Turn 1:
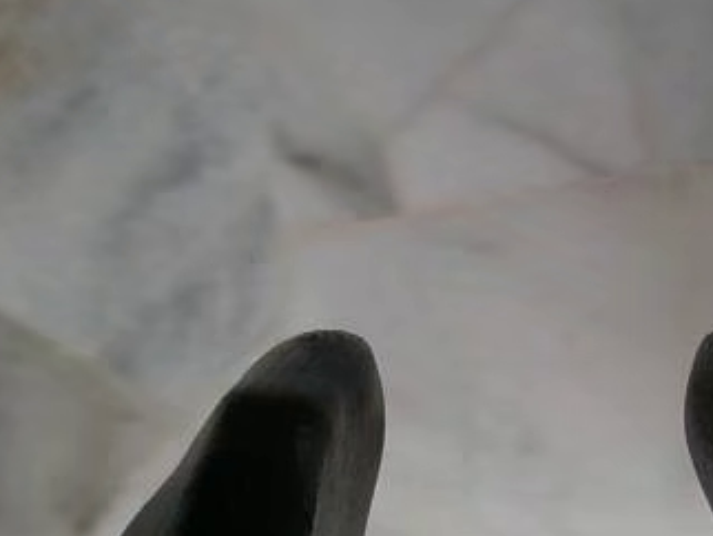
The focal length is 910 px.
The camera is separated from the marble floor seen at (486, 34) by 0.694 metres.
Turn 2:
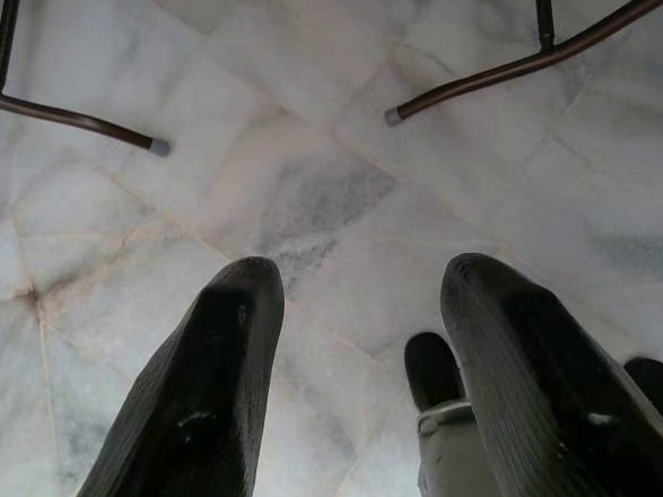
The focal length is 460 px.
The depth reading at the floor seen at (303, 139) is 0.748 metres.
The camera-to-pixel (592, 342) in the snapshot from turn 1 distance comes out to 0.658 metres.
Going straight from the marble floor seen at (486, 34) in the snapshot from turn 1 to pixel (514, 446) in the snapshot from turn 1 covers 0.318 metres.
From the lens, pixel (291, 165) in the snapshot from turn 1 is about 0.756 metres away.
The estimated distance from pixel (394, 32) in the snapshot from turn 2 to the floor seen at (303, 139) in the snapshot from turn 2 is 0.249 metres.
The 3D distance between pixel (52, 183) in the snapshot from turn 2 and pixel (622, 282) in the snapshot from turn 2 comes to 0.920 metres.
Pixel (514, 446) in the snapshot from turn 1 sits 0.679 metres from the camera.
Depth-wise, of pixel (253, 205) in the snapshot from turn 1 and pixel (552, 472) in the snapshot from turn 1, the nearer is pixel (552, 472) in the snapshot from turn 1.
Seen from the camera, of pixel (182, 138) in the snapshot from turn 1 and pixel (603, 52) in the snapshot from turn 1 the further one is pixel (182, 138) in the snapshot from turn 1.
